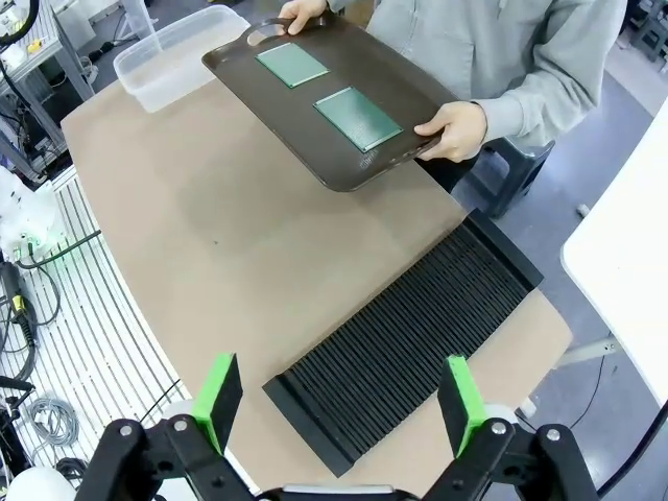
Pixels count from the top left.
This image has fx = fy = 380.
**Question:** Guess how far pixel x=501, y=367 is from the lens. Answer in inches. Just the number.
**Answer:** 23.2

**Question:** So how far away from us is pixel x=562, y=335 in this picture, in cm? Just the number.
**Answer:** 61.4

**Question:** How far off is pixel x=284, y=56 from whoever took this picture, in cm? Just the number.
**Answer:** 59.0

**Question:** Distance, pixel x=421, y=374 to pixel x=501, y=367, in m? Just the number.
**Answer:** 0.155

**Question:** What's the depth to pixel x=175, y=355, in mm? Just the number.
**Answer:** 587

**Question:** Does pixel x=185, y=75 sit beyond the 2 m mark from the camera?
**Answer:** no

